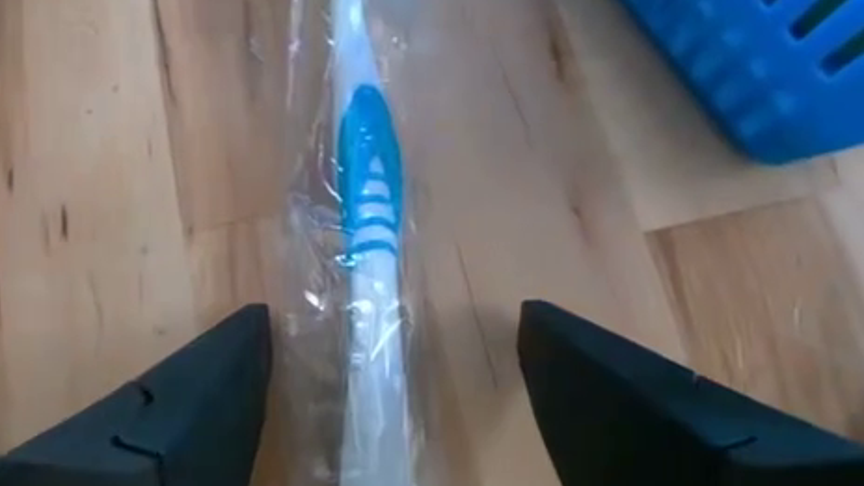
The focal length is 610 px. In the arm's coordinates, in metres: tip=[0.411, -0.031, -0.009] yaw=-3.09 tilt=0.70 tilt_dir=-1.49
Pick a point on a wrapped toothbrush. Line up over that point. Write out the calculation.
Wrapped toothbrush: at (364, 257)
Where the gripper would land: (405, 322)
Offset right in the image ≈ -0.007 m
Offset up in the image ≈ 0.008 m
Image right, in the arm's axes = (cos(yaw), sin(yaw)) = (cos(-3.09), sin(-3.09)) = (-0.999, -0.052)
Image up, in the arm's axes = (-sin(yaw), cos(yaw)) = (0.052, -0.999)
Move = offset right × image right + offset up × image up = -0.007 × (-0.999, -0.052) + 0.008 × (0.052, -0.999) = (0.007, -0.008) m
Goal = tip + move = (0.411, -0.031) + (0.007, -0.008) = (0.418, -0.039) m
Length of the move = √(0.007² + (-0.008)²) = 0.011 m
Already lined up (within 0.02 m)? 0.011 < 0.02, so yes
